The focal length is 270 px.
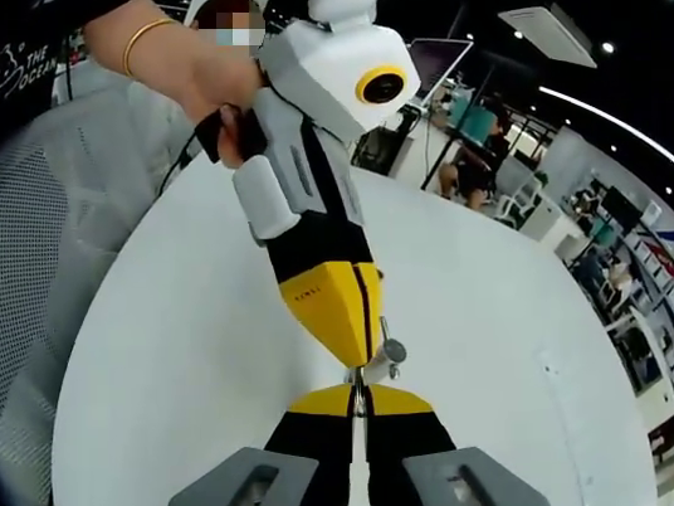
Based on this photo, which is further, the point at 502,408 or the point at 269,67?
the point at 502,408

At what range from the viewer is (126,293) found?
0.611ft

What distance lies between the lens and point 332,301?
100 millimetres

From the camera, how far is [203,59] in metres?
0.108

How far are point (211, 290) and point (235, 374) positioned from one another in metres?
0.085

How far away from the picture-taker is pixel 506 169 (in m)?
1.993

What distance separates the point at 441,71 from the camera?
528 millimetres

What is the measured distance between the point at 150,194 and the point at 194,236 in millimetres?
105

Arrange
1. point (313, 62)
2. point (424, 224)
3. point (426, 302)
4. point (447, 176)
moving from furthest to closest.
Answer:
1. point (447, 176)
2. point (424, 224)
3. point (426, 302)
4. point (313, 62)

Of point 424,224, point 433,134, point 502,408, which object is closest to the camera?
point 502,408

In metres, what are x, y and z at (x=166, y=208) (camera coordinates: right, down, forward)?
(-0.216, -0.059, 0.286)

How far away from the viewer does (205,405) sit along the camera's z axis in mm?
151

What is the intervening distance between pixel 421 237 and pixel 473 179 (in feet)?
6.654

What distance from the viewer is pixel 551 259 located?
0.707 m

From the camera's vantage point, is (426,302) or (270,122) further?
(426,302)

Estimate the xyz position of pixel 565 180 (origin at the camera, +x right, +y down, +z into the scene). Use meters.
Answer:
(4.236, -1.441, 3.501)

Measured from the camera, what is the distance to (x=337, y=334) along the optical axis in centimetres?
10.4

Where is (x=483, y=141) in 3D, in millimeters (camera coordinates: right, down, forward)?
(980, -771, 1504)

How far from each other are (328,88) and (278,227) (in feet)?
0.239

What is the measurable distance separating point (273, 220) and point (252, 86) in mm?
74

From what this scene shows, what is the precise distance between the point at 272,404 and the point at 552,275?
2.666ft

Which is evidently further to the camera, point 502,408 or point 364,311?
point 502,408

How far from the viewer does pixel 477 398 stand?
22.6 centimetres
